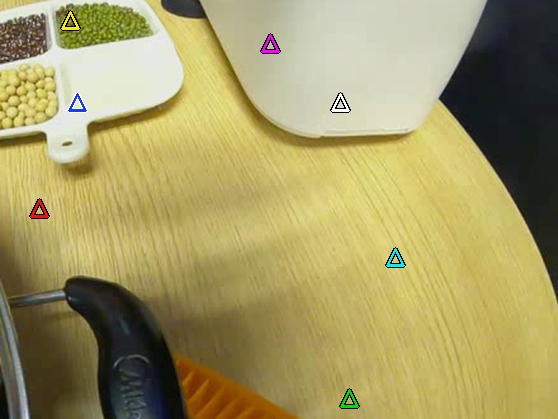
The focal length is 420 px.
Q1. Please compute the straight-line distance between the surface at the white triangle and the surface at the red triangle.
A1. 6.4 in

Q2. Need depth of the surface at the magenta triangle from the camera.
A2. 7.2 in

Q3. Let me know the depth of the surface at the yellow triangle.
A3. 9.6 in

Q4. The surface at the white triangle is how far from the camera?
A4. 7.8 in

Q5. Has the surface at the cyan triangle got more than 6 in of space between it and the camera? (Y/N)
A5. Y

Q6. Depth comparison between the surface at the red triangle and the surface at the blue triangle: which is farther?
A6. the surface at the blue triangle

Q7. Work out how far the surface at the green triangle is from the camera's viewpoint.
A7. 6.3 in

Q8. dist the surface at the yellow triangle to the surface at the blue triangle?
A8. 4.4 in

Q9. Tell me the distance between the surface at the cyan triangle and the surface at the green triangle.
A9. 3.1 in

